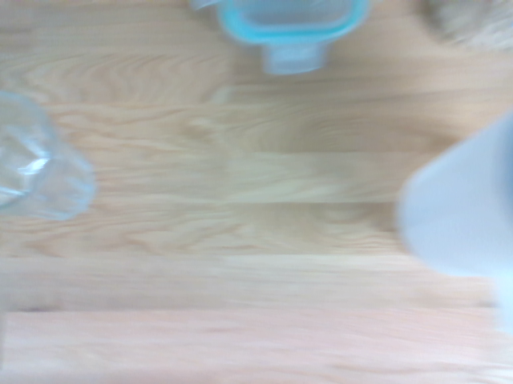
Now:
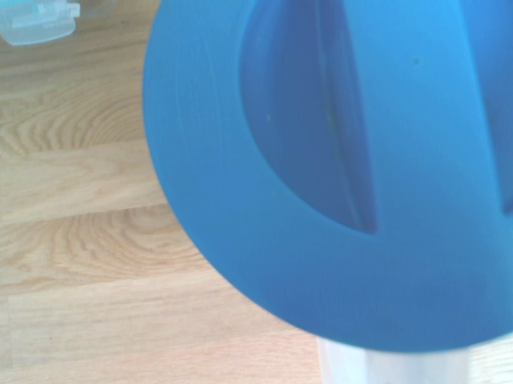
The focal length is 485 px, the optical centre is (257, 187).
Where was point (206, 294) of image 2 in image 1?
[370, 274]
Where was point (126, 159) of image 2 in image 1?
[317, 165]
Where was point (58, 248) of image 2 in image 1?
[262, 224]
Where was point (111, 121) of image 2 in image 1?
[308, 135]
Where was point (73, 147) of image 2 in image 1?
[279, 151]
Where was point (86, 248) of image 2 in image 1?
[283, 227]
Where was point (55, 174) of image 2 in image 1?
[264, 169]
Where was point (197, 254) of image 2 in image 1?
[366, 242]
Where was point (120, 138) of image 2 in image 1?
[314, 148]
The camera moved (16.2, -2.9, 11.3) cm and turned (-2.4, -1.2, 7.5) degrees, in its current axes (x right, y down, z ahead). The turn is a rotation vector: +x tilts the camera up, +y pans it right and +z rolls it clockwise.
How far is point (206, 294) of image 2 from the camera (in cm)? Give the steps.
Match in image 1: (370, 274)
Lens distortion: small
Corrected for the turn = (370, 274) rotated by (2.4, 1.2, -7.5) degrees = (389, 238)
Parallax in x = 389 - 206 = 183 px
Pixels from centre = 389 - 257 = 132 px
Depth = (focal length * move right - pixels from centre * move ahead) / parallax = (485 * 16.2 - 132 * 11.3) / 183 = (7857 - 1491.6) / 183 = 6365.4 / 183 = 34.8 cm
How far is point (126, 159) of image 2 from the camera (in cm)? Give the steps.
Match in image 1: (317, 165)
Lens distortion: small
Corrected for the turn = (317, 165) rotated by (2.4, 1.2, -7.5) degrees = (323, 136)
Parallax in x = 323 - 126 = 197 px
Pixels from centre = 323 - 257 = 66 px
Depth = (focal length * move right - pixels from centre * move ahead) / parallax = (485 * 16.2 - 66 * 11.3) / 197 = (7857 - 745.8) / 197 = 7111.2 / 197 = 36.1 cm
